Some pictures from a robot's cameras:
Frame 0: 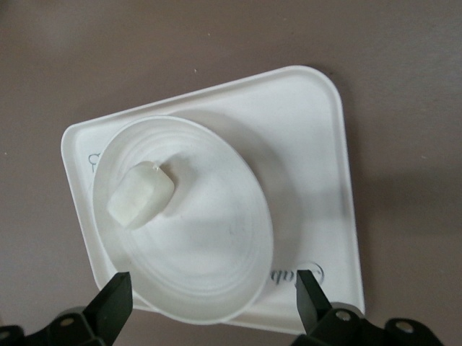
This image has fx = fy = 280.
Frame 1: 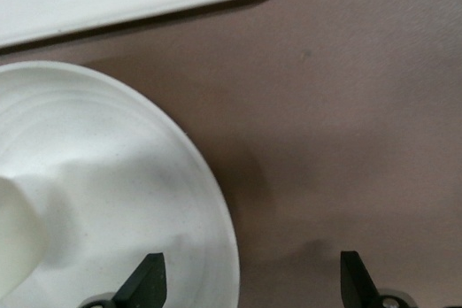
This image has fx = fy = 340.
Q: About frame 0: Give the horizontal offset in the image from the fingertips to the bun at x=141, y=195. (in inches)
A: About 2.7 inches to the left.
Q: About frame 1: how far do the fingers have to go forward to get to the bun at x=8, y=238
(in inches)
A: Roughly 0.5 inches ahead of the tips.
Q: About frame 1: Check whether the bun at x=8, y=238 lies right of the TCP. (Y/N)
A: N
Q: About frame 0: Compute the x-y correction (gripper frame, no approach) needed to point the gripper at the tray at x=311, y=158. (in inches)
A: Adjust 2.8 inches to the right and 2.6 inches up.
